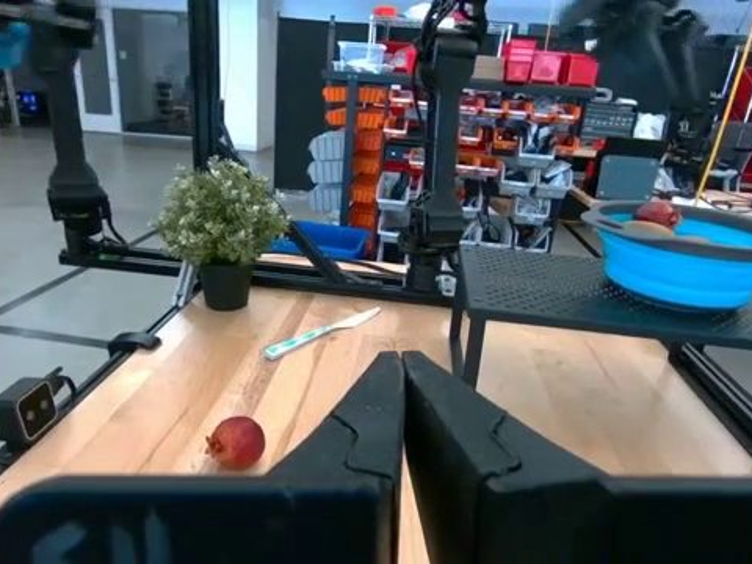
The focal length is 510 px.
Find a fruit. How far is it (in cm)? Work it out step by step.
Pixel: (237, 441)
Opposite edges: (218, 462), (256, 423)
Size in the image = √((256 − 218)² + (462 − 423)²) = 54 px
Real size ≈ 4.6 cm
Distance = focal length × real size / size in the image = 510 × 4.6 / 54 = 43.4 cm
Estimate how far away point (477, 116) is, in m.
2.279
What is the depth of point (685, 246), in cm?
46.7
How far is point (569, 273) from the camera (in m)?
0.608
